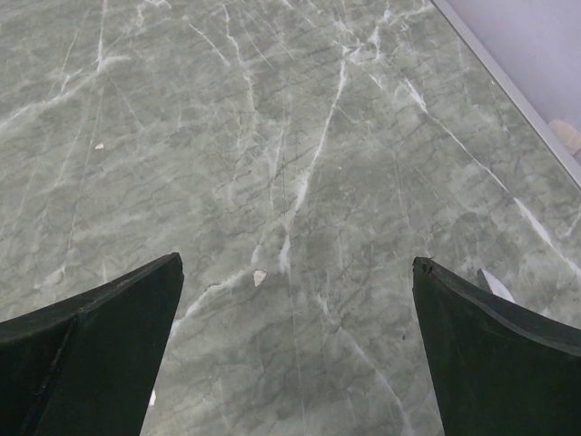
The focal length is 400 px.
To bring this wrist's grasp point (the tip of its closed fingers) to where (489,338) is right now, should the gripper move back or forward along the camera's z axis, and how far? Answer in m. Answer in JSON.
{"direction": "back", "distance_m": 0.067}

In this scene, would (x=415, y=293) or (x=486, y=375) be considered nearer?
(x=486, y=375)

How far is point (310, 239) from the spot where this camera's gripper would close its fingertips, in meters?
0.070

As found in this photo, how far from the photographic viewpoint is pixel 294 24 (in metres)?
0.300

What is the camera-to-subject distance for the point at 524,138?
246 millimetres

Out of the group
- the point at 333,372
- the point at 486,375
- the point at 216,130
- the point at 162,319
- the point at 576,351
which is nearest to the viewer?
the point at 576,351

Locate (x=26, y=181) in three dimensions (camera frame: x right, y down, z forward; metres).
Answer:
(-0.157, -0.022, 0.242)

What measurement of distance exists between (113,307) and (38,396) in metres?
0.029

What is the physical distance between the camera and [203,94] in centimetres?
26.9

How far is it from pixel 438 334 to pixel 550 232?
145mm

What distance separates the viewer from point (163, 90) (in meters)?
0.272

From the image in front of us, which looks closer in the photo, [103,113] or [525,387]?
[525,387]

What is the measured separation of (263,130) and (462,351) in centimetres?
19.0

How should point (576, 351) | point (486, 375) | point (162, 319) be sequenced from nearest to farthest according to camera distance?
1. point (576, 351)
2. point (486, 375)
3. point (162, 319)

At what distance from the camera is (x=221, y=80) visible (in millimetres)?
275

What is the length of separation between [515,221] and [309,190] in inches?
4.74

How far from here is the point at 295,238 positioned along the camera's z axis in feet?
0.718

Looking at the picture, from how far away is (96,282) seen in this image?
212 mm

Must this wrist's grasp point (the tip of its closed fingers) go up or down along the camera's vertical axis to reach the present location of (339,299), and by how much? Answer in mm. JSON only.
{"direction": "down", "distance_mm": 24}

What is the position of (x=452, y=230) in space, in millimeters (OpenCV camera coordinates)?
(92, 7, 218)

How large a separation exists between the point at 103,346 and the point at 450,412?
0.304ft

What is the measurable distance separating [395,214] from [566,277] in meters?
0.097

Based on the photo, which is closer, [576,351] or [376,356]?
[576,351]

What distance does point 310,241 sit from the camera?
0.218 m

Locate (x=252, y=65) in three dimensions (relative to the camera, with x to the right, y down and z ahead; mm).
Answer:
(-27, -108, 281)

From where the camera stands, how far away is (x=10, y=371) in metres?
0.068

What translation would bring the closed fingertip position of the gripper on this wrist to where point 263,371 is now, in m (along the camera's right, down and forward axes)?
(-0.014, 0.055, 0.039)
